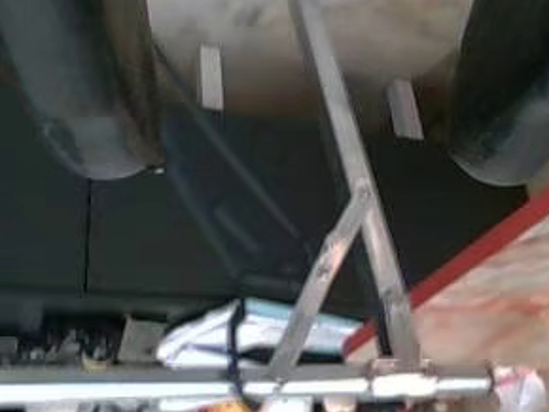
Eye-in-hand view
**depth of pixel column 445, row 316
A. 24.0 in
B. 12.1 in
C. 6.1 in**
A

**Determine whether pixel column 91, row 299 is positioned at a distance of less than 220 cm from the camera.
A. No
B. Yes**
B

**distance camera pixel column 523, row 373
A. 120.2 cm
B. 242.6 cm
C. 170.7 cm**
A

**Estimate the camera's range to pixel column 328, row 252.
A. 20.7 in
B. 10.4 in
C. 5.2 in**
A

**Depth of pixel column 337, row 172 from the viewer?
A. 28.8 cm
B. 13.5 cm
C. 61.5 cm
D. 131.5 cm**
C

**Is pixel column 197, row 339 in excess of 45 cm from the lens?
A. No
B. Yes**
B

